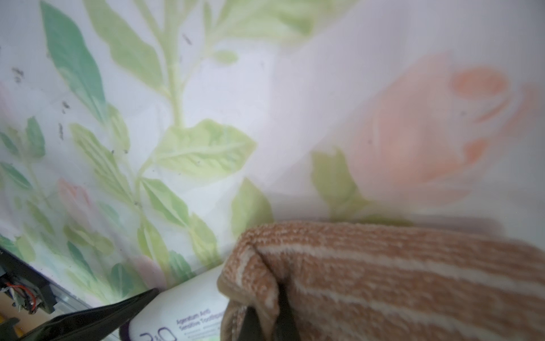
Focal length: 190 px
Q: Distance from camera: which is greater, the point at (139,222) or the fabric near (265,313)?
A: the point at (139,222)
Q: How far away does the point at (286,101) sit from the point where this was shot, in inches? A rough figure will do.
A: 3 inches
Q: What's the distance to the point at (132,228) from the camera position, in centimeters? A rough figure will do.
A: 14 centimeters
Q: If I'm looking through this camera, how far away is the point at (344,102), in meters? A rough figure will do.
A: 0.07 meters
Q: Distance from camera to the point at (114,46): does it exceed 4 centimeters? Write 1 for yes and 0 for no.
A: 1
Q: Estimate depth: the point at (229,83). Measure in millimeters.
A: 79 millimeters
